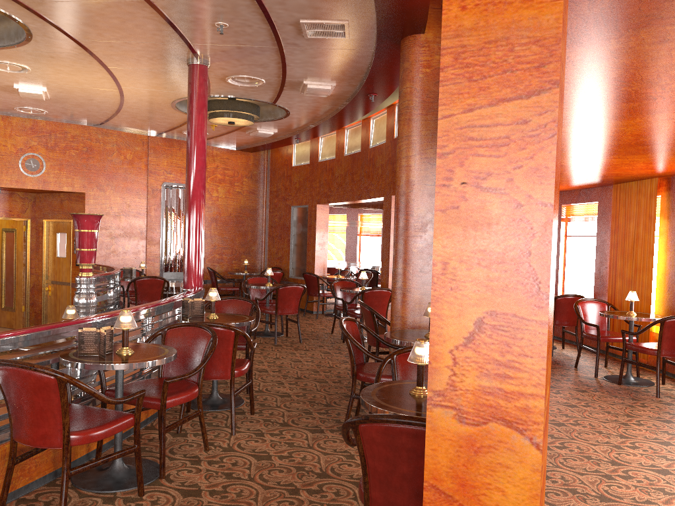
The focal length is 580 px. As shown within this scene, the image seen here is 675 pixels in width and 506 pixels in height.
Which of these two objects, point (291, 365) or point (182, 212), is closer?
point (291, 365)

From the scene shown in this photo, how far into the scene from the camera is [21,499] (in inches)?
120

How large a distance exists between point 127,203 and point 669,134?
28.1ft

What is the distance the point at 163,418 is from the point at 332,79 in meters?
4.43

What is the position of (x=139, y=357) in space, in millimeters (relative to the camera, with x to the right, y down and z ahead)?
(-1107, 538, 3266)

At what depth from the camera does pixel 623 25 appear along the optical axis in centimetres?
218

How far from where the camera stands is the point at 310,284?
10.4m

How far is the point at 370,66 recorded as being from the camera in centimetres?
588

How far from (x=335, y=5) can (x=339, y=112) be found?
3.57m

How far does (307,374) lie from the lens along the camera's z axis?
608cm

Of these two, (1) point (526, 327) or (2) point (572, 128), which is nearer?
(1) point (526, 327)

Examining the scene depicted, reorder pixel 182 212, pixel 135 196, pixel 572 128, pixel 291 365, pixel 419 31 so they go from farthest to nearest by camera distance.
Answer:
pixel 182 212
pixel 135 196
pixel 291 365
pixel 419 31
pixel 572 128

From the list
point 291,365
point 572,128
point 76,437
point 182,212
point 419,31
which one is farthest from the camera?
point 182,212

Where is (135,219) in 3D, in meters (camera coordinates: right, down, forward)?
(-3.58, -0.75, 10.36)

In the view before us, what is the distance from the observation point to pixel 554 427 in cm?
458

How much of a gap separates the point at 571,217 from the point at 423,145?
4.78 m

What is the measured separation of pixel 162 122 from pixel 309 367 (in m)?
5.17

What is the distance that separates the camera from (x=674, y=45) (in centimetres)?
238

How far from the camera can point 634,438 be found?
4377 mm

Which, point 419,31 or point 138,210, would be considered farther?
point 138,210

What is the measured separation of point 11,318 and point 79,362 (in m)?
8.72

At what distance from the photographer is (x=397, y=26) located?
4.74 meters

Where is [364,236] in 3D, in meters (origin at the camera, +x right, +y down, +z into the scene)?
(0.55, -0.48, 11.68)
